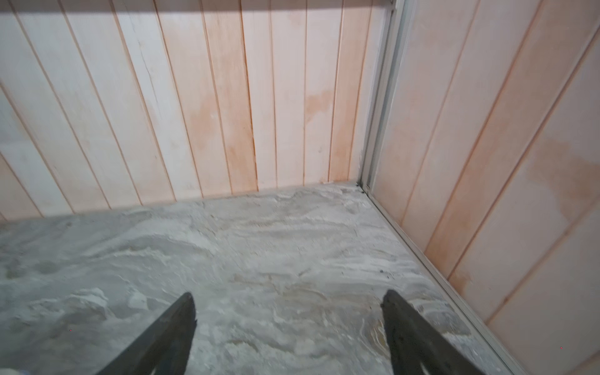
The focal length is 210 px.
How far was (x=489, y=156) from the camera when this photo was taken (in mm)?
281

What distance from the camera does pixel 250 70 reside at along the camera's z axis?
41.8cm

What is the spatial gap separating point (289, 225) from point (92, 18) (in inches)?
18.54

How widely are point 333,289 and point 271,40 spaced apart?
0.421 meters

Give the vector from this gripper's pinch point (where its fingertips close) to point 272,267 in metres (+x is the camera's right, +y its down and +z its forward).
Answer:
(-0.019, 0.074, 0.237)

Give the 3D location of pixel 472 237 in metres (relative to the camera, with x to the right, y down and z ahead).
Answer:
(0.281, 0.075, 0.313)

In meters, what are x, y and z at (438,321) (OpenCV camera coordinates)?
(0.192, 0.161, 0.261)

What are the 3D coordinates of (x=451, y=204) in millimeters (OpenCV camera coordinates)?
(272, 32, 342)

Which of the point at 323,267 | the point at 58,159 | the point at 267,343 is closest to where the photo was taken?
the point at 267,343

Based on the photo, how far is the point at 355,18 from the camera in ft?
1.326

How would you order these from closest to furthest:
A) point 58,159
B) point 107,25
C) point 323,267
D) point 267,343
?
point 267,343 → point 323,267 → point 107,25 → point 58,159

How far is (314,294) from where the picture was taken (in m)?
0.294

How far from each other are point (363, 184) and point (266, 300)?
0.375 meters

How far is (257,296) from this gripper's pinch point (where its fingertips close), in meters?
0.226

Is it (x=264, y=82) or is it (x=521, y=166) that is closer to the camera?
(x=521, y=166)

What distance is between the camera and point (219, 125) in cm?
45.5

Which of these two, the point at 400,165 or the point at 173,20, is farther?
the point at 400,165

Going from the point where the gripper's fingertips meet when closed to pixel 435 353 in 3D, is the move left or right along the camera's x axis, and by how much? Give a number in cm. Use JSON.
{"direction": "right", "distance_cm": 4.6}

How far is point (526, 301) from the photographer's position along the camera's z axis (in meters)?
0.257

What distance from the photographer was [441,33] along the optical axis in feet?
1.070

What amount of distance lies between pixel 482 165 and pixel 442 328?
210mm

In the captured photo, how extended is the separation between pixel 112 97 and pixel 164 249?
289 millimetres

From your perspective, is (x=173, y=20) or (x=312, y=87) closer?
(x=173, y=20)

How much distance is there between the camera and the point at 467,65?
0.295 m

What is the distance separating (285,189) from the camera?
513 mm

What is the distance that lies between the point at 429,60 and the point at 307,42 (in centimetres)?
21.9

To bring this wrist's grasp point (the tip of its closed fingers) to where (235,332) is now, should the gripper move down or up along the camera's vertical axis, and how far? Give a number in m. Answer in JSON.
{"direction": "down", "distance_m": 0.121}
